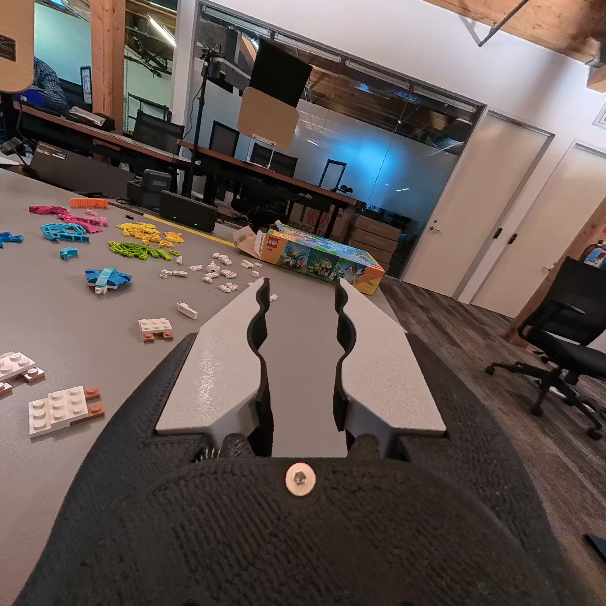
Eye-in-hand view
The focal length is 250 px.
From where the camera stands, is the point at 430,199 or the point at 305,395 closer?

point at 305,395

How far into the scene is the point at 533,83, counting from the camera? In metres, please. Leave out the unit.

3.04

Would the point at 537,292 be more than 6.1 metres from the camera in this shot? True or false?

false

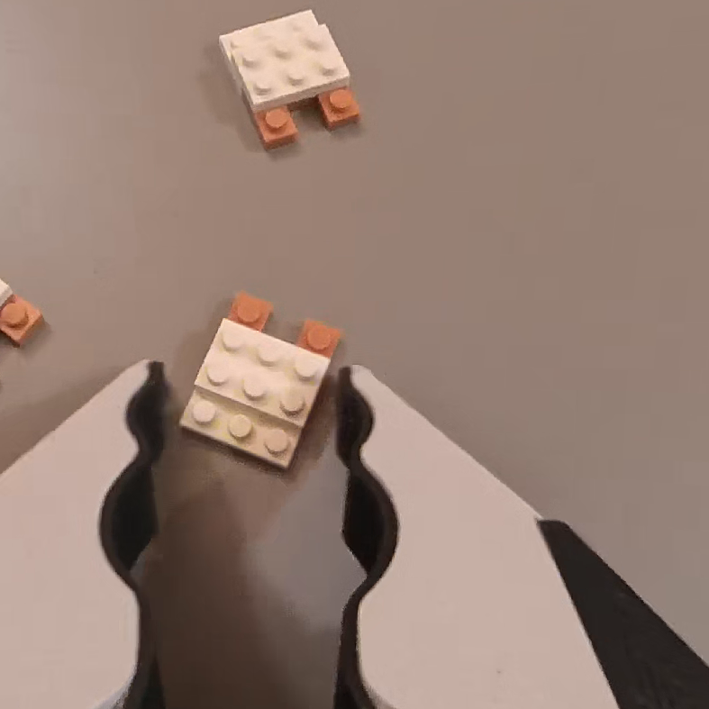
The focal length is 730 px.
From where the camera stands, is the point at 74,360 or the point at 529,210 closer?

point at 74,360

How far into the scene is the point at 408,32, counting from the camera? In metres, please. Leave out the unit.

0.20

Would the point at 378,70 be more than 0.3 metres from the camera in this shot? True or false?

false

